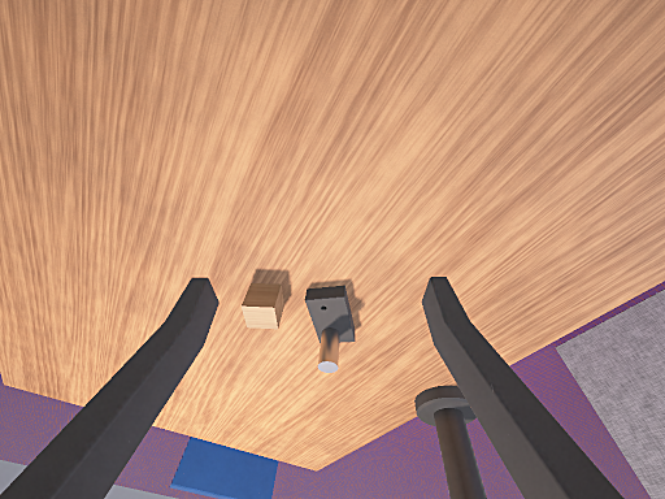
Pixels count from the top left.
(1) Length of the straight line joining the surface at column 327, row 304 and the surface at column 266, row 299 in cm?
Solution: 6
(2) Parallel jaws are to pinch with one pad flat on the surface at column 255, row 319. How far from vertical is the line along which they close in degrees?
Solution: 0
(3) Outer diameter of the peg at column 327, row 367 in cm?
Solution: 2
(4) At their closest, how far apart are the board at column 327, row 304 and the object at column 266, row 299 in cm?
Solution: 3
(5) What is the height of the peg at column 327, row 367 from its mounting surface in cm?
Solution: 4
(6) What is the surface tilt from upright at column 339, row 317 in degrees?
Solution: 90
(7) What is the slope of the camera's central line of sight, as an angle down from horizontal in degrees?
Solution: 53
